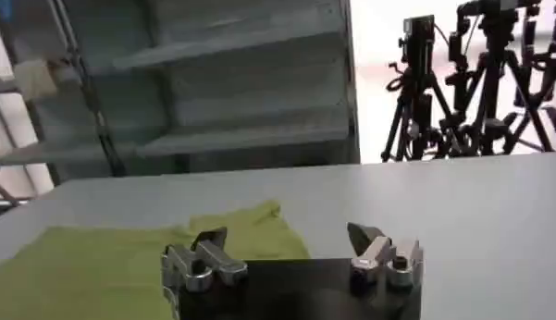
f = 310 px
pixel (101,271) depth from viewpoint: 16.8 in
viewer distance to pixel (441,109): 46.4 in
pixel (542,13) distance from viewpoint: 48.0 in
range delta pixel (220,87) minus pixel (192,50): 15.6 in
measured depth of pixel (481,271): 12.3 in
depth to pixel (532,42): 43.4 in
